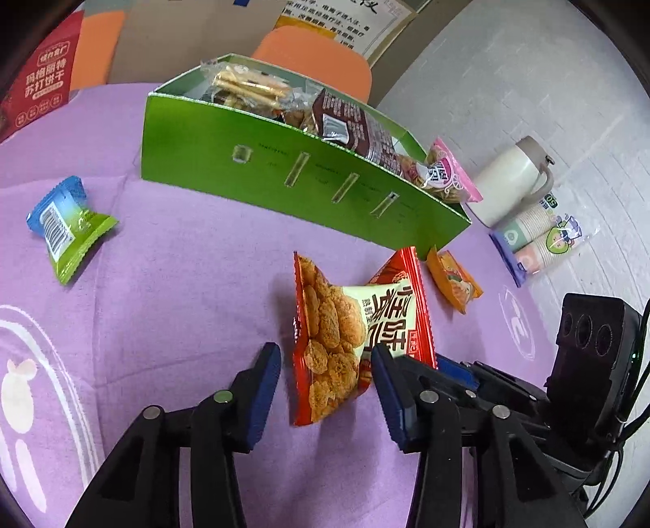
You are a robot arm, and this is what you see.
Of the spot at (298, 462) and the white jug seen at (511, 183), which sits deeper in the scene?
The white jug seen at (511, 183).
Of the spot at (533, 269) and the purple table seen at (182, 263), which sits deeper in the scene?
The spot at (533, 269).
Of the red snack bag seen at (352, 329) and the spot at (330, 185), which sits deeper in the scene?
The spot at (330, 185).
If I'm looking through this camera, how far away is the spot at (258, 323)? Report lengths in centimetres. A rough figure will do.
13 centimetres.
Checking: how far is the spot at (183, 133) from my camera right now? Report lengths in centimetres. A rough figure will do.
11 centimetres.
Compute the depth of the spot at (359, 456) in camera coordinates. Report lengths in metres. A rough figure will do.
0.12 metres.
